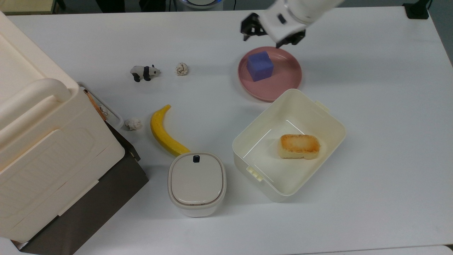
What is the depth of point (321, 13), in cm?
59.7
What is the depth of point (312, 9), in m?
0.571
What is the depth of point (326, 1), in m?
0.540
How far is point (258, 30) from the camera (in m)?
0.748
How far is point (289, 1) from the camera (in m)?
0.598
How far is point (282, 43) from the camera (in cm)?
80.0
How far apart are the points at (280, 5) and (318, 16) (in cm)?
7.6
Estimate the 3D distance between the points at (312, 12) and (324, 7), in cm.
2.8
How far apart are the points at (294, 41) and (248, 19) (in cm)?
13.5
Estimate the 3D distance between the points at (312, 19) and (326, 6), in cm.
5.5
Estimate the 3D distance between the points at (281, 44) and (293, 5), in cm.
21.6
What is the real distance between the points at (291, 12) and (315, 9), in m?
0.051
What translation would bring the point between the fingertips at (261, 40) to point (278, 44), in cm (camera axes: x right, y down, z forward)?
4.4, 0.9, 0.1
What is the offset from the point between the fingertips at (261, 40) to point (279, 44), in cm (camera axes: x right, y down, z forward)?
4.5, 1.0, -0.5
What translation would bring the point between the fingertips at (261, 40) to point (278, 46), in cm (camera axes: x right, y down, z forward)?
4.4, 1.5, -0.2
